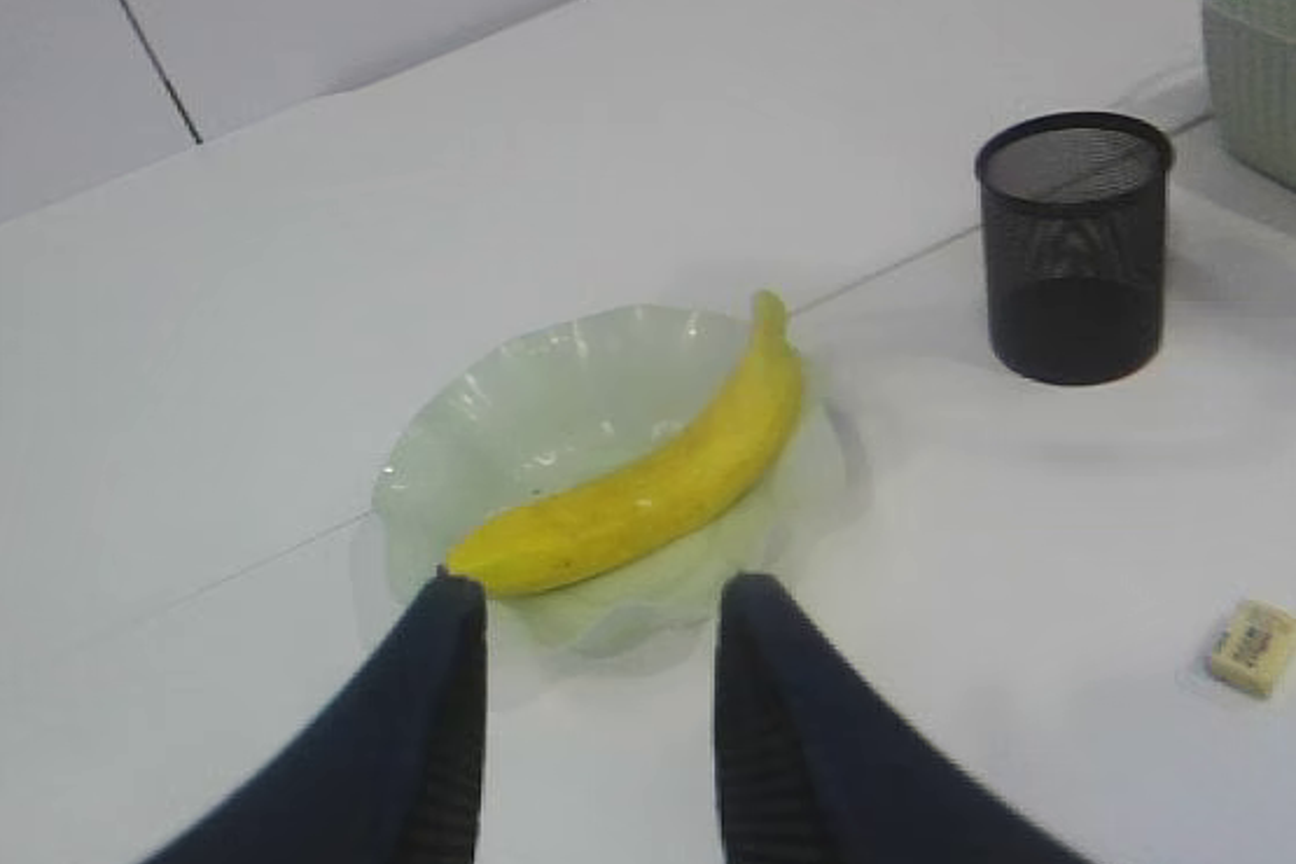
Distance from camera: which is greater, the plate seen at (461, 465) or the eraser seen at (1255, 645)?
The plate.

